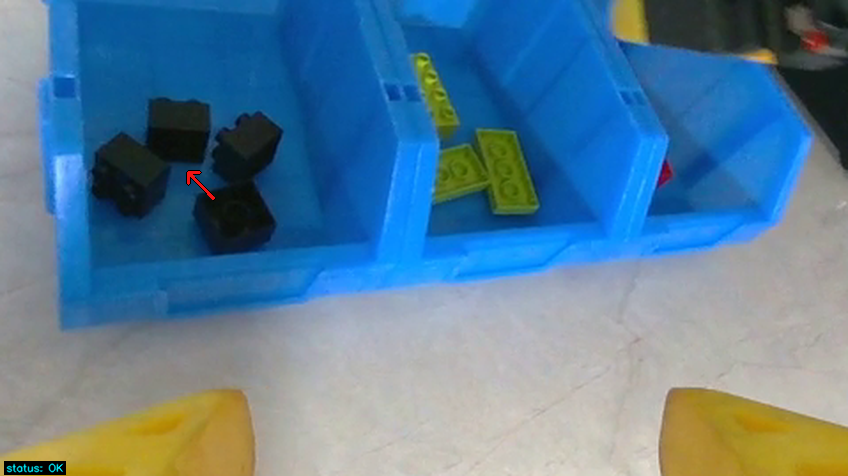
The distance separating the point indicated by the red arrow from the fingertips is 33.5cm.
